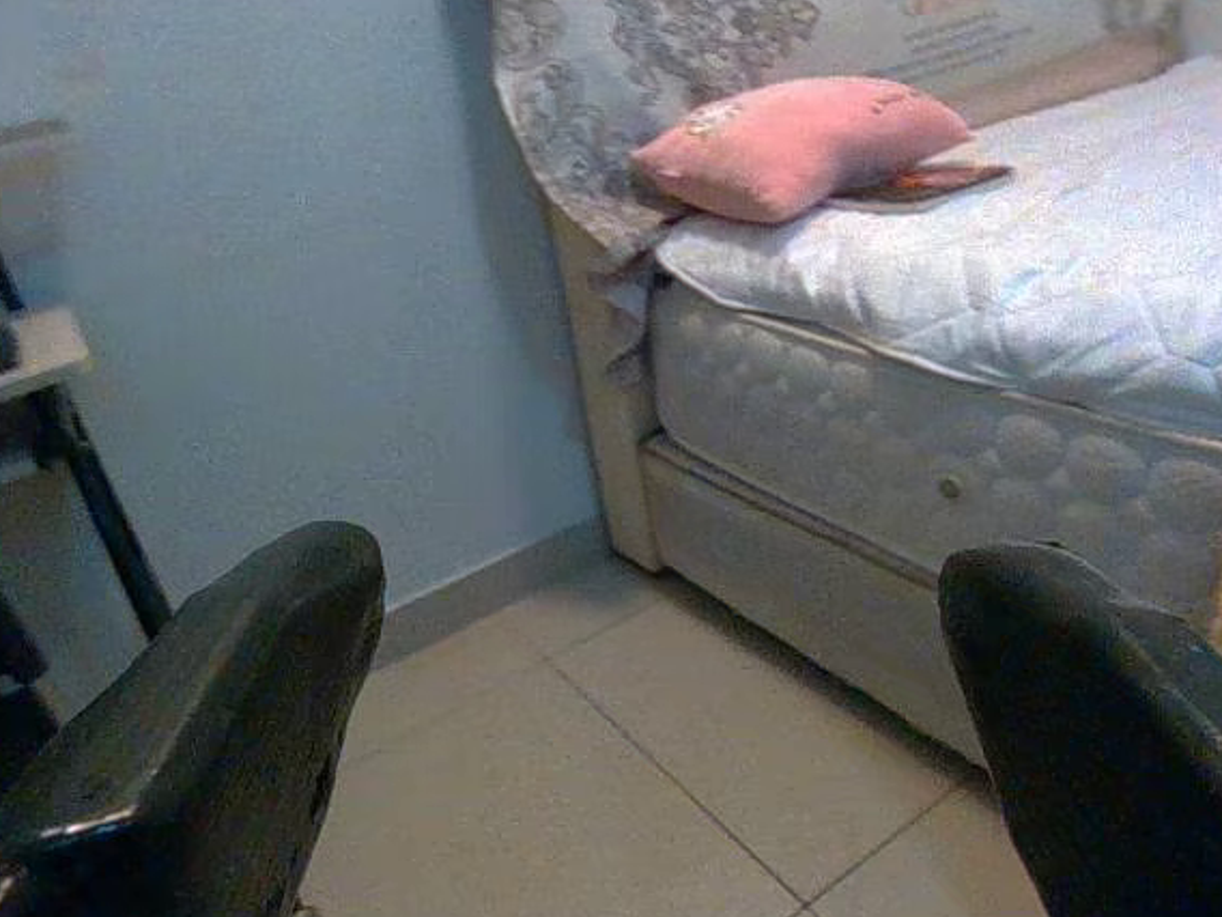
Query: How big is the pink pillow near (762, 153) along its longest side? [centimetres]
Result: 33.9
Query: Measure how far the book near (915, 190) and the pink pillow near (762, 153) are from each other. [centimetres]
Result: 18.8
